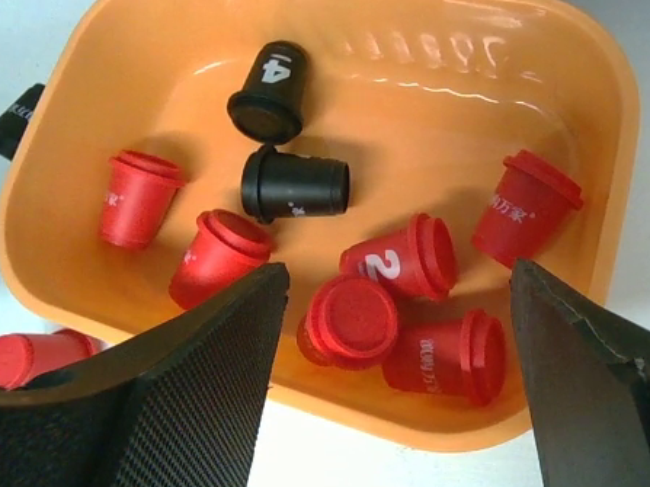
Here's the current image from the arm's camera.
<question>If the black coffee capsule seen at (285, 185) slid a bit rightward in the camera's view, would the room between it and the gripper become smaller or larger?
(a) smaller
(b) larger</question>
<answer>(a)</answer>
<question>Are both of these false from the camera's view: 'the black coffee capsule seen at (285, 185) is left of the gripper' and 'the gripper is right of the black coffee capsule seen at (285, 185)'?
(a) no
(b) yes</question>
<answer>(a)</answer>
